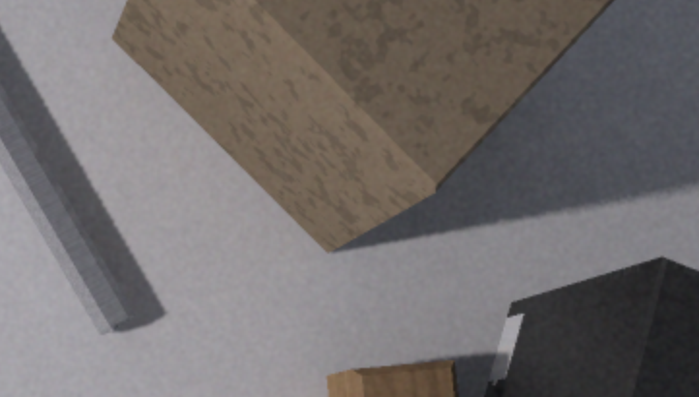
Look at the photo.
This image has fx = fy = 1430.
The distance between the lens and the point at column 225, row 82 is 255 millimeters.
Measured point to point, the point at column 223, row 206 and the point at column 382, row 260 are 34 millimeters apart.
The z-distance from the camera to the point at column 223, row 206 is 283 millimeters.
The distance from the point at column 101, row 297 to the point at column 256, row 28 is 67 millimeters.
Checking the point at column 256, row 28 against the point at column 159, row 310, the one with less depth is the point at column 256, row 28.
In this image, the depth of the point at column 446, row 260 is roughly 294 millimeters.
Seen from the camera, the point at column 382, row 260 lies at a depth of 290 millimeters.
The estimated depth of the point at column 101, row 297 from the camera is 266 millimeters.
